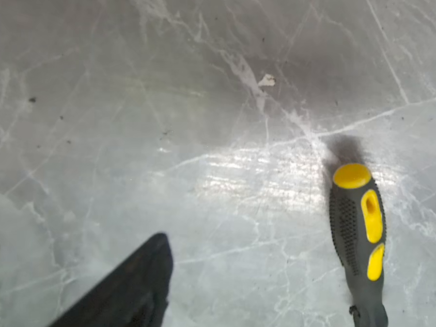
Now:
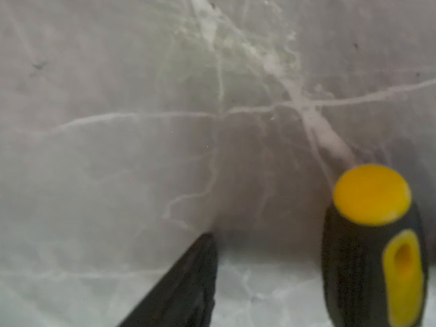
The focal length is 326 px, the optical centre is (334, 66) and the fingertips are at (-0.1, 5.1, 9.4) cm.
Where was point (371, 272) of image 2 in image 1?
[356, 211]
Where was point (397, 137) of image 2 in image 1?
[361, 148]
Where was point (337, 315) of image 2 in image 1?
[340, 241]
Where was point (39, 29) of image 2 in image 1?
[167, 113]
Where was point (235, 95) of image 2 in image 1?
[275, 136]
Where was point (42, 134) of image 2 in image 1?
[163, 172]
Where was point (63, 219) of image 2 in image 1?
[172, 225]
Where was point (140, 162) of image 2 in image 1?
[221, 181]
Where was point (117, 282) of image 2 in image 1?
[203, 263]
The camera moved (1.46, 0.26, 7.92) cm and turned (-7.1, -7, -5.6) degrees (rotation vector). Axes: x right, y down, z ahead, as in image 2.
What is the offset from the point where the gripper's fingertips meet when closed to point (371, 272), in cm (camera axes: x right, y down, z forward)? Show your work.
In image 1: (356, 211)
Lens distortion: small
With the camera's turn undone = (356, 211) rotated by (7.1, 7, 5.6) degrees = (383, 170)
Shift in y = 170 − 272 = -102 px
Pixels from centre = 170 − 66 = 104 px
Depth = (focal length × move down − pixels from centre × move ahead) / shift = (326 × 0.26 − 104 × 7.92) / (-102) = (84.76 − 823.68) / (-102) = -738.92 / (-102) = 7.2 cm
Right of the camera ≈ 0.8 cm
Down from the camera ≈ 4.3 cm
From the fingertips = (right, down, depth) − fingertips = (0.8, 4.3, 7.2) − (-0.1, 5.1, 9.4) = (0.9, -0.8, -2.2) cm
Between the fingers? maybe
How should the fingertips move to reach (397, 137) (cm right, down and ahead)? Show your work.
In image 1: (361, 148)
Lens distortion: small, but non-square pixels can throw off triangulation
Depth ≈ 8.8 cm
Right of the camera = (x − centre x) × depth / focal length = (397 − 334) × 8.8 / 326 = 1.7 cm
Down from the camera = (y − centre y) × depth / focal length = (137 − 66) × 8.8 / 326 = 1.9 cm
From the fingertips = (right, down, depth) − fingertips = (1.7, 1.9, 8.8) − (-0.1, 5.1, 9.4) = (1.8, -3.2, -0.6) cm
Between the fingers? no
